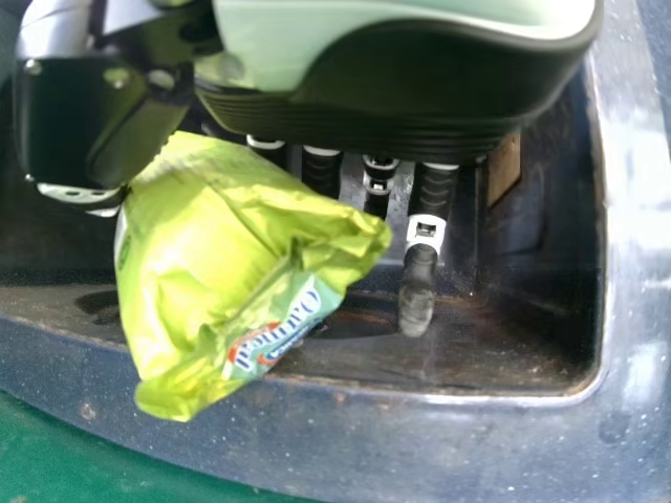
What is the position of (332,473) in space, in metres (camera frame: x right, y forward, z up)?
(-0.004, 0.088, -0.065)

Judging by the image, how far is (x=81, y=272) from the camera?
0.889ft

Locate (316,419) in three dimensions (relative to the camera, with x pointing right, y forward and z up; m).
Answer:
(-0.009, 0.091, -0.050)

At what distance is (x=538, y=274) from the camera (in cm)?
14.6

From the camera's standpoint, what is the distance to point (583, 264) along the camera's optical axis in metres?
0.095

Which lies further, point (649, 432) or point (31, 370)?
point (31, 370)

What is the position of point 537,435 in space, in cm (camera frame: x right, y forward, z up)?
(4.6, 7.9, -5.1)

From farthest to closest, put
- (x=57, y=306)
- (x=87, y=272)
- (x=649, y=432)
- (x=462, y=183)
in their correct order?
(x=462, y=183) > (x=87, y=272) > (x=57, y=306) > (x=649, y=432)

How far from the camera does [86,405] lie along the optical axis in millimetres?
105

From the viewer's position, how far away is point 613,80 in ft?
0.278

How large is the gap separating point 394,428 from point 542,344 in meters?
0.067

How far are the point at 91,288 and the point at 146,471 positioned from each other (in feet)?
0.657

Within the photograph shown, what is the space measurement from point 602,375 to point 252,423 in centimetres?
9.2

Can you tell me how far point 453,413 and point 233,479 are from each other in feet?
0.218

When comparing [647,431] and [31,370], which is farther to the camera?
[31,370]

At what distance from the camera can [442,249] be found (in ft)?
1.298

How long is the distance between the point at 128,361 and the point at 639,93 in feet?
0.561

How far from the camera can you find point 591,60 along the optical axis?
8.7cm

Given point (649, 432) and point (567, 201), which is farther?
point (567, 201)

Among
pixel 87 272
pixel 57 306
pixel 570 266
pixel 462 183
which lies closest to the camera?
pixel 570 266

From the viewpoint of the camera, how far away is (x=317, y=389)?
0.093 meters

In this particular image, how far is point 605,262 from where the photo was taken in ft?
0.272

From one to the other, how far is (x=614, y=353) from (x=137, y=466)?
0.483ft
